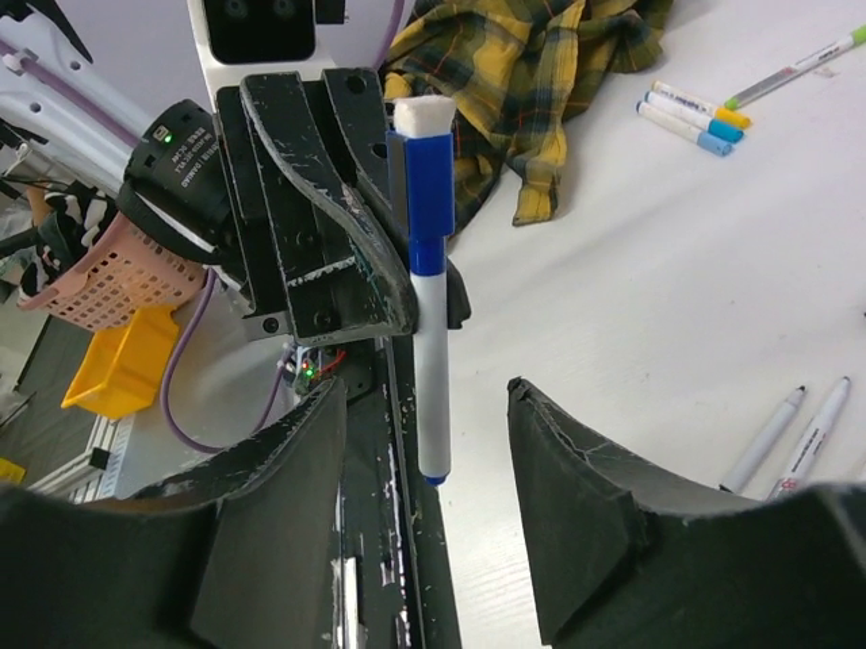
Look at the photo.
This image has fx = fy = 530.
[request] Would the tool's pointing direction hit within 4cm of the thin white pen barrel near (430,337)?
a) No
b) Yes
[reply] b
